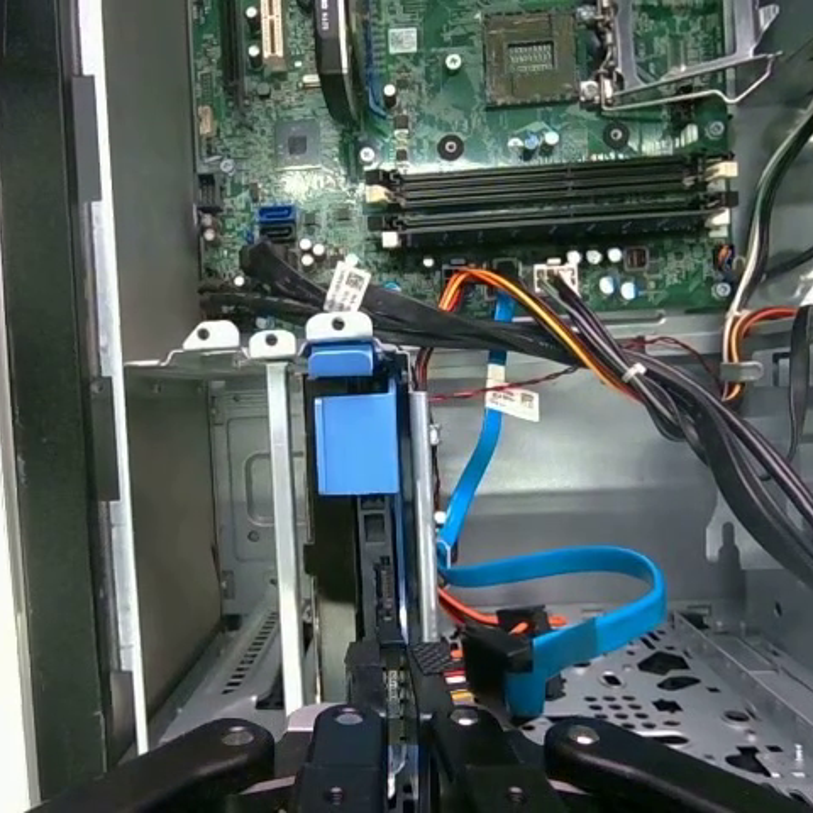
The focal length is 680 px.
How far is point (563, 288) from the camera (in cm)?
27.3
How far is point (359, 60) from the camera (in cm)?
27.4
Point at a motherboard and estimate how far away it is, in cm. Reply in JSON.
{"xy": [492, 102], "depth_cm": 30.8}
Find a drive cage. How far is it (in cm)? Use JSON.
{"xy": [280, 510], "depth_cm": 18.3}
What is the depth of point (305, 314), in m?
0.259
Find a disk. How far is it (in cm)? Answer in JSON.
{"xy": [356, 437], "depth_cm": 17.8}
